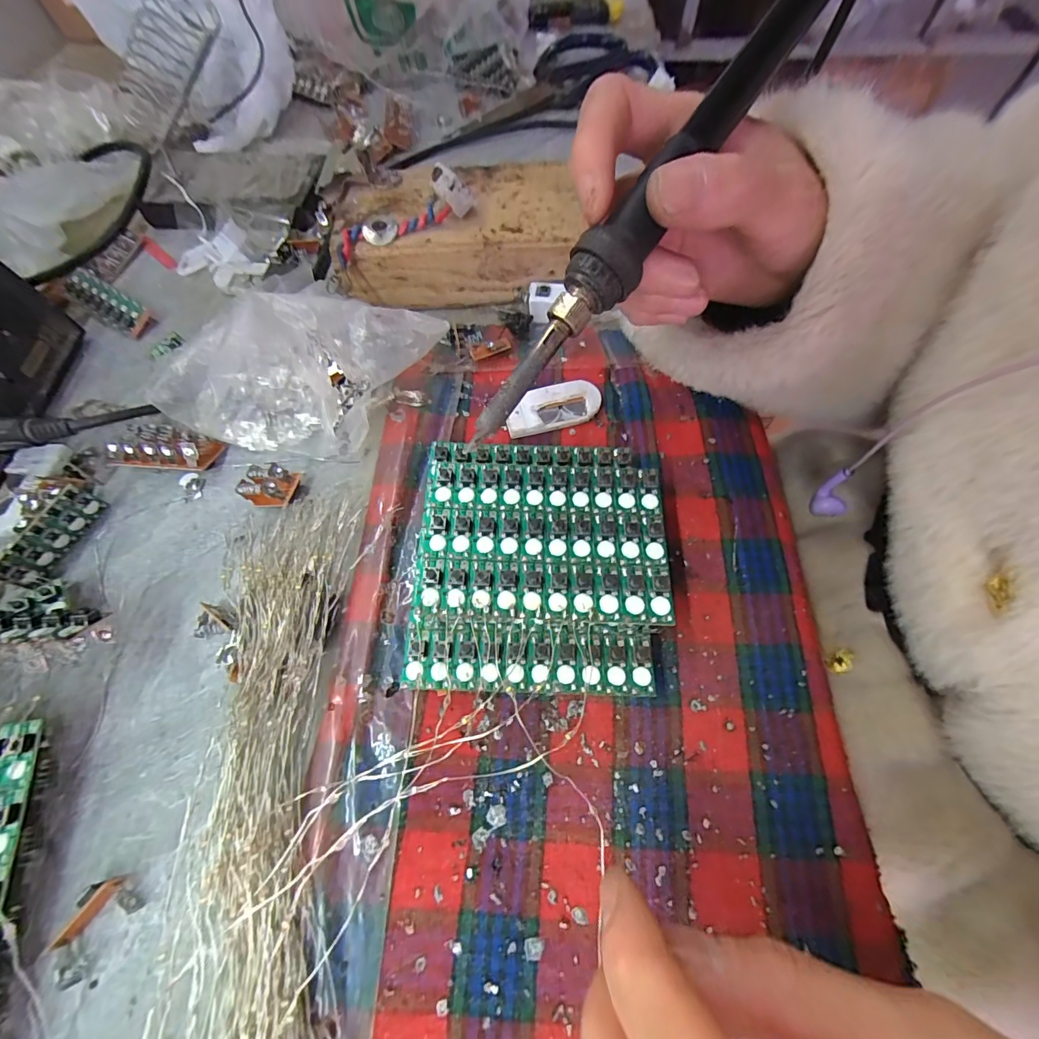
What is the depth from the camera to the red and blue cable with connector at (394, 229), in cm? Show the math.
Opposite edges: (342, 267), (462, 181)
Physical size across the line of sight ≈ 7.9 cm
Size in pixels = √((462 − 342)² + (267 − 181)²) = 148 px
Focal length ≈ 440 px
Depth = focal length × physical size / size in pixels = 440 × 7.9 / 148 = 23.5 cm
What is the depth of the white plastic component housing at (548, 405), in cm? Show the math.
Opposite edges: (506, 420), (602, 398)
Physical size across the line of sight ≈ 5.1 cm
Size in pixels = √((602 − 506)² + (420 − 398)²) = 98 px
Depth = focal length × physical size / size in pixels = 440 × 5.1 / 98 = 22.9 cm
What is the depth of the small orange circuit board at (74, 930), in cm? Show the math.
Opposite edges: (135, 881), (54, 983)
Physical size across the line of sight ≈ 4.3 cm
Size in pixels = √((135 − 54)² + (983 − 881)²) = 130 px
Depth = focal length × physical size / size in pixels = 440 × 4.3 / 130 = 14.6 cm
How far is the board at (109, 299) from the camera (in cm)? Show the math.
Opposite edges: (66, 277), (148, 330)
Physical size across the line of sight ≈ 6.0 cm
Size in pixels = √((148 − 66)² + (330 − 277)²) = 98 px
Depth = focal length × physical size / size in pixels = 440 × 6.0 / 98 = 26.9 cm
